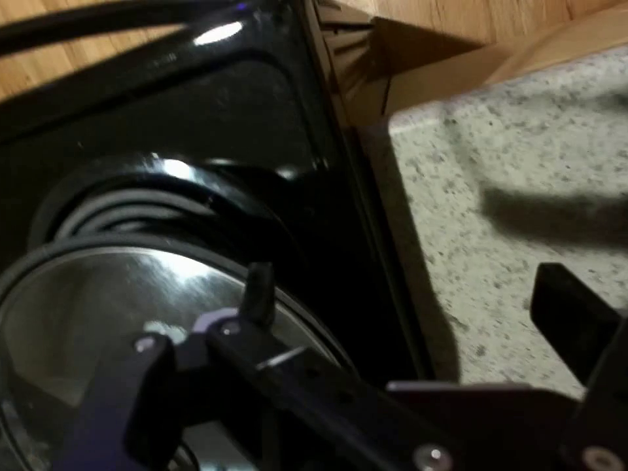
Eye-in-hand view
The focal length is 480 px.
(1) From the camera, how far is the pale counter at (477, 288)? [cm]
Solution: 38.1 centimetres
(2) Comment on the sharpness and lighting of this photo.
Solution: The photo is somewhat soft and grainy, with dim lighting and bright reflections on the shiny surfaces.
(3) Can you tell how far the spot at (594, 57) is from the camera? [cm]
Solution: 31.4 centimetres
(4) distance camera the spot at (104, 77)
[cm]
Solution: 30.5 centimetres
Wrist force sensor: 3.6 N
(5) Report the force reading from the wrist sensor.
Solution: 3.6 N
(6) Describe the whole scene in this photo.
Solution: A wrist or gripper camera looks down at a glossy black stove with a coil burner and a round glass lid. To the right is a pale speckled counter with shadows across it, and a wooden floor shows at the top. Black gripper parts cover much of the bottom of the view.
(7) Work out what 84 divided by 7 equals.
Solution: 12
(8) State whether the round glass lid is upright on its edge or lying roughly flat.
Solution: Lying roughly flat
